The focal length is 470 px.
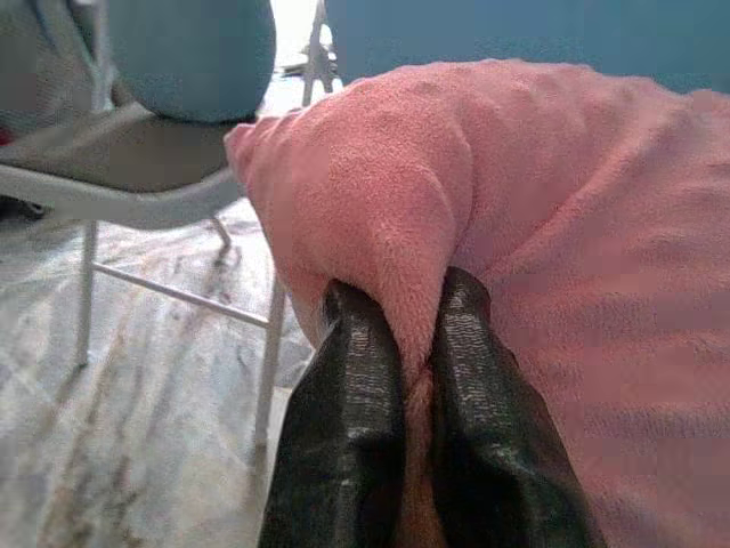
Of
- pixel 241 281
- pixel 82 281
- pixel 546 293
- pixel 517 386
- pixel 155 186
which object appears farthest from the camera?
pixel 241 281

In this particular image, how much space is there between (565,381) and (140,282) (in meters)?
0.807

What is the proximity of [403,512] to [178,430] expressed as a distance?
782 millimetres

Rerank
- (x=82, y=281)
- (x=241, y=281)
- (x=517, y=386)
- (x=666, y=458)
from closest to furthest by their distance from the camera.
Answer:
(x=517, y=386), (x=666, y=458), (x=82, y=281), (x=241, y=281)

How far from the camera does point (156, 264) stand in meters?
1.102

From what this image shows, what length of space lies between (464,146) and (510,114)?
23 millimetres

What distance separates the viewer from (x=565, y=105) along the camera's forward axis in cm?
12.9

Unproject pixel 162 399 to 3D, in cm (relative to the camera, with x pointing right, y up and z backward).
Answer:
(-36.1, -21.0, -79.3)

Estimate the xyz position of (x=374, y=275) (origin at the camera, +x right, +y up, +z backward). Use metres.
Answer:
(0.001, 0.000, -0.077)

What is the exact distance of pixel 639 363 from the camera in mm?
97

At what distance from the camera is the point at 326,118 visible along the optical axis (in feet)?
0.367

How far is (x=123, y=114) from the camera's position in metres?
0.719

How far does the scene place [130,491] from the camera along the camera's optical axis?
67.0 cm

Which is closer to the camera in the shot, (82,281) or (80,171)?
(80,171)

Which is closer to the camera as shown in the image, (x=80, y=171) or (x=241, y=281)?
(x=80, y=171)

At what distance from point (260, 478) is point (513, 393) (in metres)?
0.698

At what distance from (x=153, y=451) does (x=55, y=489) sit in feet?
0.458

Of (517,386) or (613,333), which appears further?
(613,333)

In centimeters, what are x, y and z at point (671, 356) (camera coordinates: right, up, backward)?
(6.4, -1.7, -9.7)

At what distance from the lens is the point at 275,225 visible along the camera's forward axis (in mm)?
108

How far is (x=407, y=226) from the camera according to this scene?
0.260 ft

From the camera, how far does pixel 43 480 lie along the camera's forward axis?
0.690m

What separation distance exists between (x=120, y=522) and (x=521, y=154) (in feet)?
2.458
